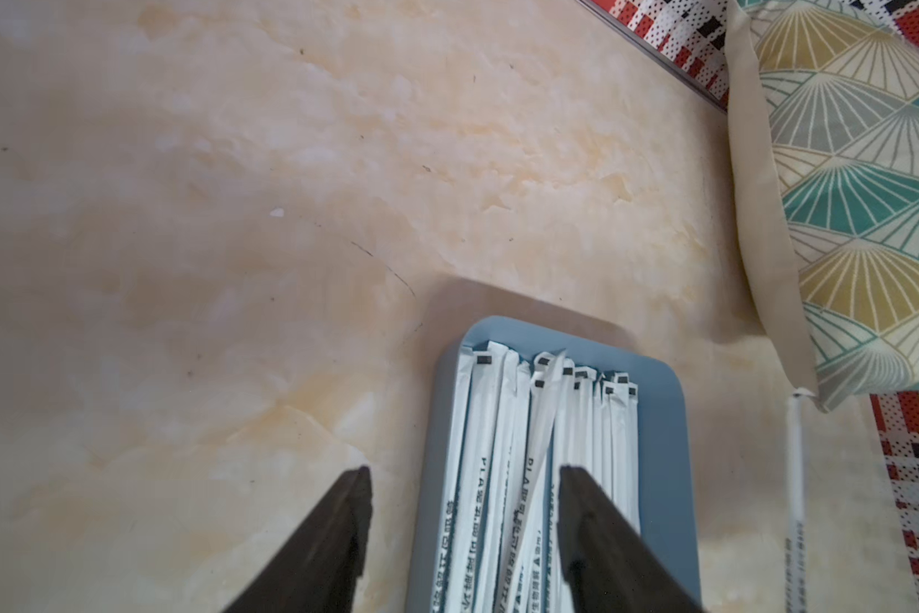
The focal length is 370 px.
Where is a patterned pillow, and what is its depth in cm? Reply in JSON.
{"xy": [860, 129], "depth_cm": 33.0}
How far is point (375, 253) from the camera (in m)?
0.22
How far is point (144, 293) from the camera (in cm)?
16.3
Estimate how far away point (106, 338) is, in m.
0.15
